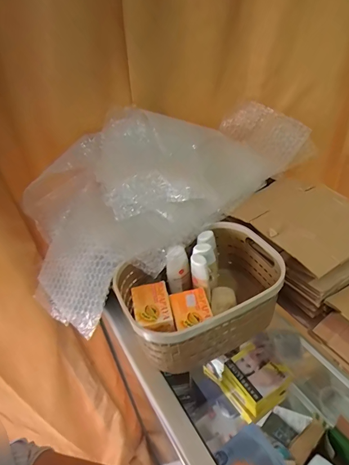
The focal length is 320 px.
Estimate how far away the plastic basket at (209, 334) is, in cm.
46.6
